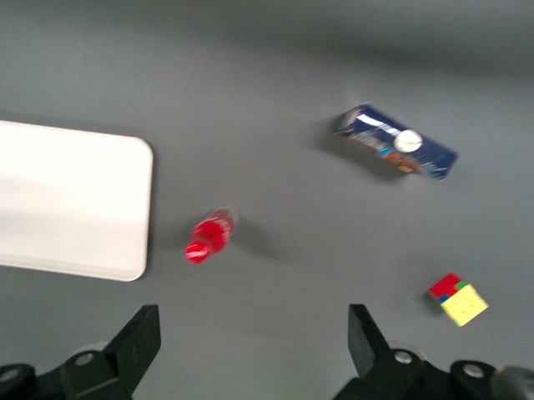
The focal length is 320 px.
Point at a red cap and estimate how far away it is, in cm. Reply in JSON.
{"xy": [198, 250], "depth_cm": 41.5}
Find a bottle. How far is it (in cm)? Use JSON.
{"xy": [210, 237], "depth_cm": 45.4}
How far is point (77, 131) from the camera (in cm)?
56.7
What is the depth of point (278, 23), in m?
0.538
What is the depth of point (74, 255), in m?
0.604
